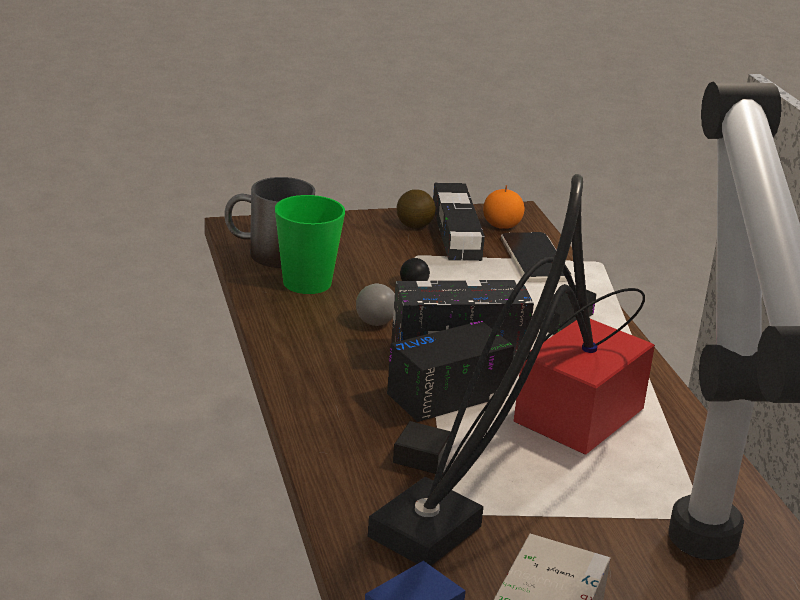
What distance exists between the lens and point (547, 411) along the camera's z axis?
1.520 m

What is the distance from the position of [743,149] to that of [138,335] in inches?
90.97

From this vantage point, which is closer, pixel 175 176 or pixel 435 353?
pixel 435 353

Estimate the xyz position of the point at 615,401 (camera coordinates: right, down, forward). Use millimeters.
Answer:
(239, 113, 1523)

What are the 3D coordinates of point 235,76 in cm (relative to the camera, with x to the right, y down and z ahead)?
(-59.7, -81.1, 498.4)

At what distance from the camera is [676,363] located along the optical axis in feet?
10.993

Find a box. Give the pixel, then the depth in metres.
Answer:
[458, 222], 1.935 metres

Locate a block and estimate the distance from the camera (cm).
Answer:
(420,447), 145.4 cm

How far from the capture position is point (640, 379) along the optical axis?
1.560 m

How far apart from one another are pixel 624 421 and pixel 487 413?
0.318 meters

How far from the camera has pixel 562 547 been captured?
1.260m

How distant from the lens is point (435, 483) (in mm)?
1355

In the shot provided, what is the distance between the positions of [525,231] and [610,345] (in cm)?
49.5

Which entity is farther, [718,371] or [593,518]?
[593,518]

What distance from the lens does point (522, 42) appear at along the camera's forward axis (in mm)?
5574

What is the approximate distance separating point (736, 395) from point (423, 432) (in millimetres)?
356

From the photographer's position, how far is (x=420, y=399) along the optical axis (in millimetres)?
1532

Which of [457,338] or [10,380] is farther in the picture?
[10,380]

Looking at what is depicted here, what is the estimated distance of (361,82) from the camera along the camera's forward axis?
16.457ft
